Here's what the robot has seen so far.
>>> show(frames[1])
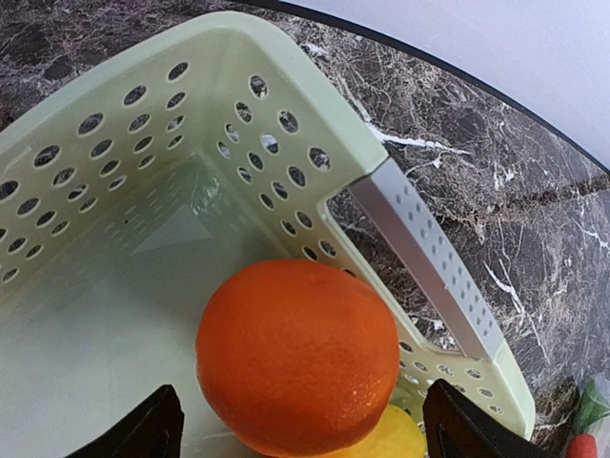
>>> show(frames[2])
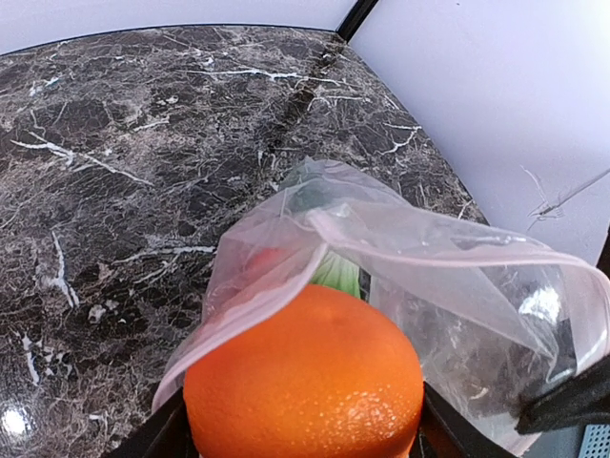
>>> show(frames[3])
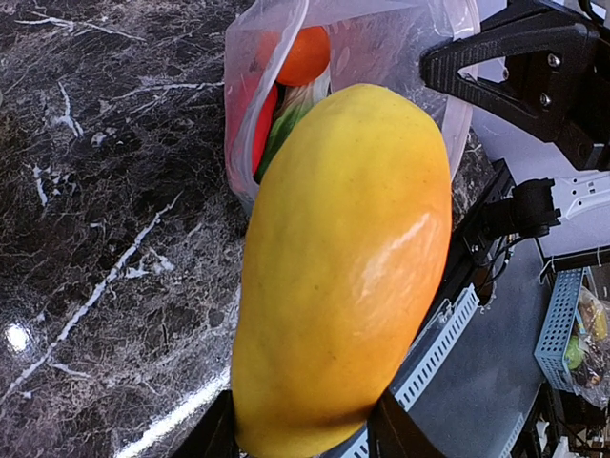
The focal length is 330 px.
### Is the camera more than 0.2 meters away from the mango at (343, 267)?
no

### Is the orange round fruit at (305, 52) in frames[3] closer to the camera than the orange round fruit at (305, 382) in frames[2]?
no

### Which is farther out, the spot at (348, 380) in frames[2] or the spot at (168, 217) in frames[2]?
the spot at (168, 217) in frames[2]

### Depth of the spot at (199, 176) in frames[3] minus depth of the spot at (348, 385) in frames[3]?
0.230 meters

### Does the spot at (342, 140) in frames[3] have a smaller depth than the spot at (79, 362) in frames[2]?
yes

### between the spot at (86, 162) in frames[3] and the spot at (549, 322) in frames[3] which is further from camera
the spot at (549, 322) in frames[3]

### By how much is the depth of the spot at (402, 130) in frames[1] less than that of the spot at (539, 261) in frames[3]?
0.430 meters

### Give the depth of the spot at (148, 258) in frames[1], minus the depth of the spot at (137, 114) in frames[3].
-0.146 meters

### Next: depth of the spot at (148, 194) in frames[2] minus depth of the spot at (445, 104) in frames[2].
-0.320 meters

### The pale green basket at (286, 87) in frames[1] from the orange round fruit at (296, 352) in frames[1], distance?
0.073 meters

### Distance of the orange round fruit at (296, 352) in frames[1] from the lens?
0.084 meters

